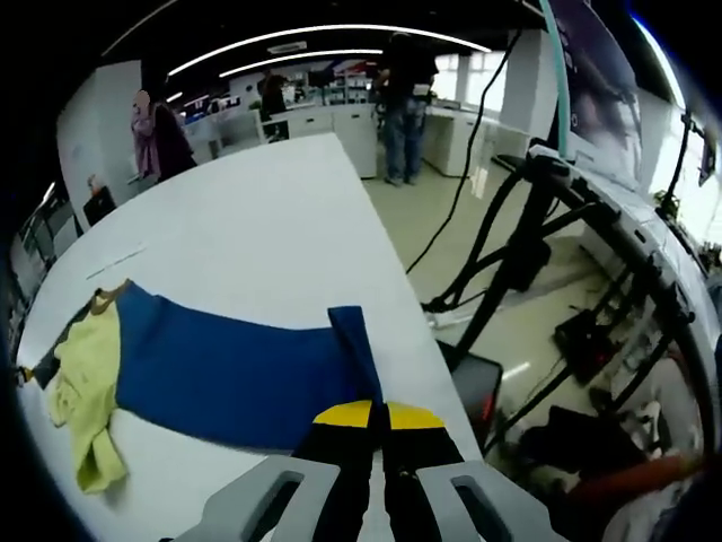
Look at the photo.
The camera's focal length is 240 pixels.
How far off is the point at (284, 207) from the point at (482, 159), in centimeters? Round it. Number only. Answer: 362
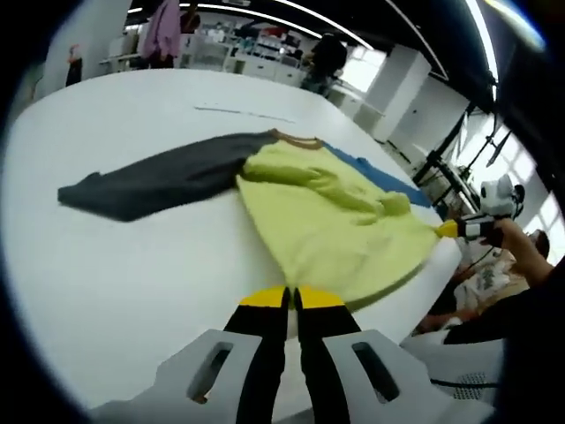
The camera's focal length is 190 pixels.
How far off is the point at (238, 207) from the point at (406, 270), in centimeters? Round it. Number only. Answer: 26
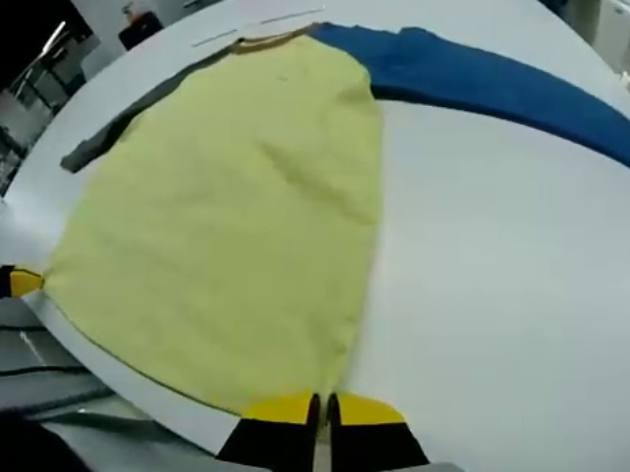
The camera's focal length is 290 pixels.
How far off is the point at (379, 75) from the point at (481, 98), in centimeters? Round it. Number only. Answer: 9
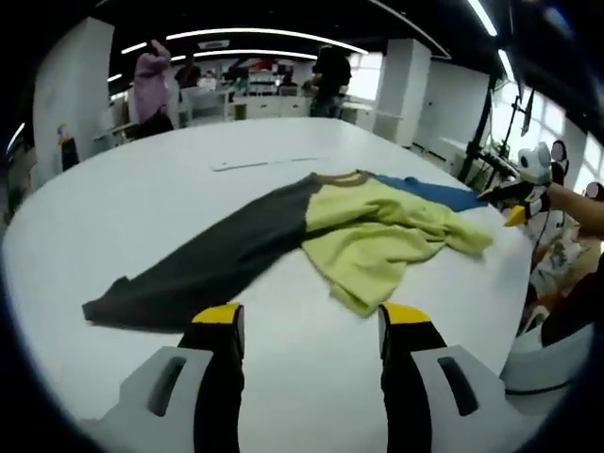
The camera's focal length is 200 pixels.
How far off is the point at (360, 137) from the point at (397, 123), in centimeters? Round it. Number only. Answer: 351
